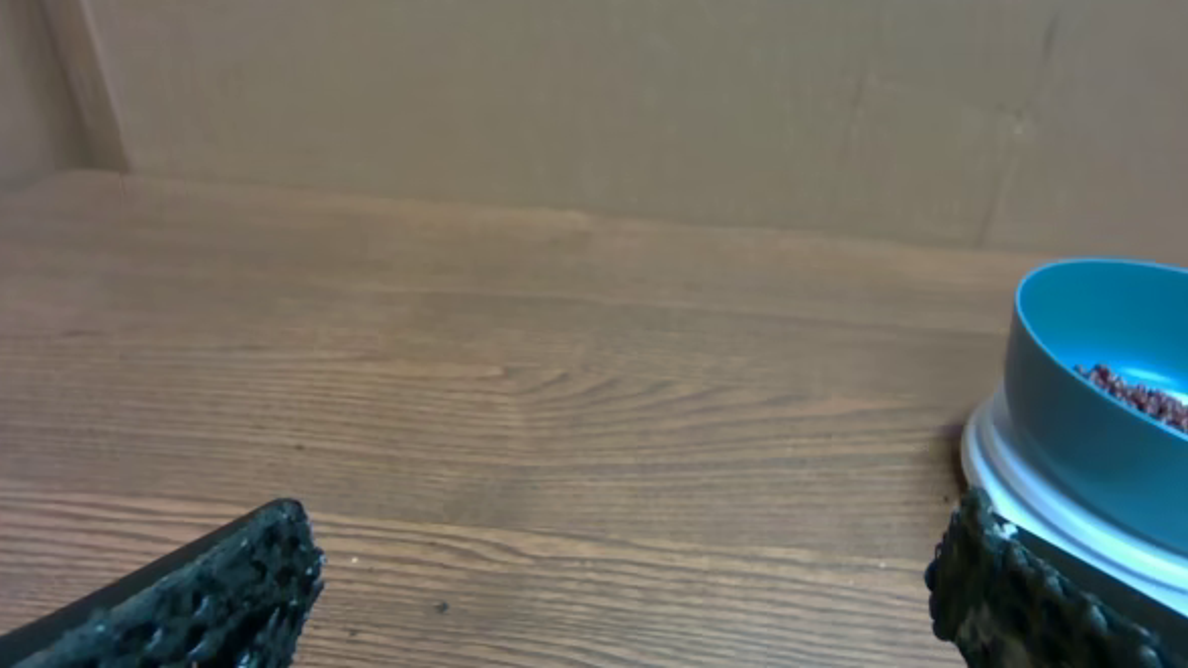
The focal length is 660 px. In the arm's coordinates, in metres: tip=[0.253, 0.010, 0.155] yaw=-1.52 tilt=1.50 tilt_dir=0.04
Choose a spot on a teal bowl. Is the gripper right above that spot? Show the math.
Teal bowl: at (1184, 326)
Where the gripper would land: below the image
Error right in the image ≈ 0.300 m
Error up in the image ≈ 0.228 m
Image right, in the arm's axes = (cos(yaw), sin(yaw)) = (cos(-1.52), sin(-1.52)) = (0.051, -0.999)
Image up, in the arm's axes = (-sin(yaw), cos(yaw)) = (0.999, 0.051)
Move = error right × image right + error up × image up = 0.300 × (0.051, -0.999) + 0.228 × (0.999, 0.051) = (0.243, -0.288) m
Target = tip + move = (0.253, 0.010) + (0.243, -0.288) = (0.496, -0.278) m
Length of the move = √(0.243² + (-0.288)²) = 0.377 m
Lined up (within 0.02 m)? 0.377 ≥ 0.02, so no
